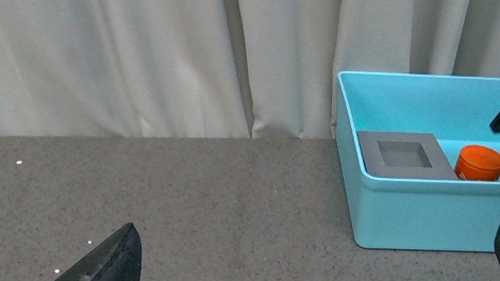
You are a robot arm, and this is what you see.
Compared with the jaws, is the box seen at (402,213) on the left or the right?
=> right
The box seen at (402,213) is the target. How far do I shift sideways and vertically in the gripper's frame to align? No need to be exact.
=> right 0.12 meters, down 0.19 meters
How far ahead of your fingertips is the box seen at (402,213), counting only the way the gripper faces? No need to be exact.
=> 0.25 meters
